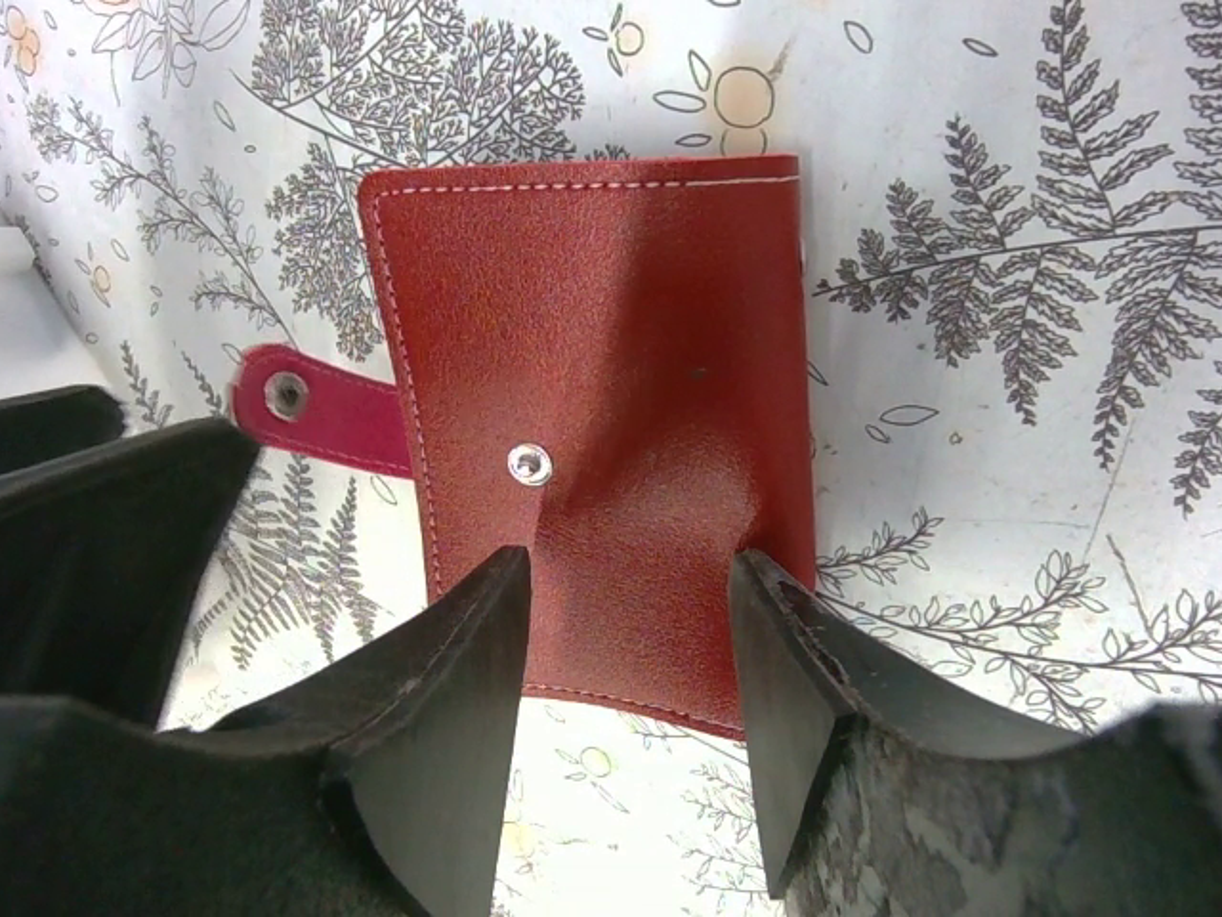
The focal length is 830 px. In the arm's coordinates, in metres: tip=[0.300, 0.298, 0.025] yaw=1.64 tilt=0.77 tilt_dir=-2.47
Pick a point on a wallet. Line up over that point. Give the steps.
Wallet: pixel (589, 415)
Going straight down, the gripper lands at: (648, 556)
Offset right in the picture ~ -0.008 m
Offset up in the picture ~ 0.027 m
Picture right, in the arm's axes = (cos(yaw), sin(yaw)) = (cos(1.64), sin(1.64)) = (-0.069, 0.998)
Picture up, in the arm's axes = (-sin(yaw), cos(yaw)) = (-0.998, -0.069)
Move = offset right * picture right + offset up * picture up = -0.008 * (-0.069, 0.998) + 0.027 * (-0.998, -0.069) = (-0.026, -0.010) m
Target = tip + move = (0.300, 0.298) + (-0.026, -0.010) = (0.274, 0.288) m
Length of the move = sqrt((-0.026)**2 + (-0.010)**2) = 0.028 m
Lined up already (within 0.02 m)? 0.028 >= 0.02, so no
